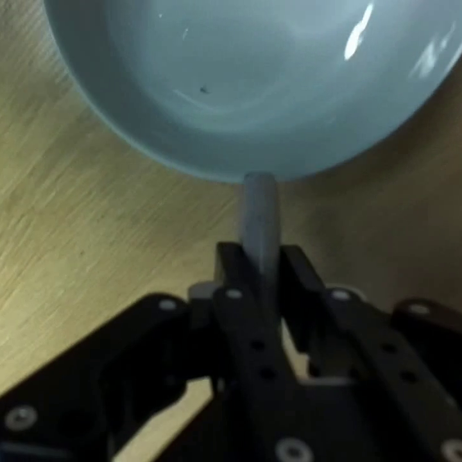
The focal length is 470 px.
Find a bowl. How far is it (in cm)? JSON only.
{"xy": [240, 85], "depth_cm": 26.2}
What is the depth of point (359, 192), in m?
0.283
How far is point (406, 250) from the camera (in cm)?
29.4
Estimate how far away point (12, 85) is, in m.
0.281
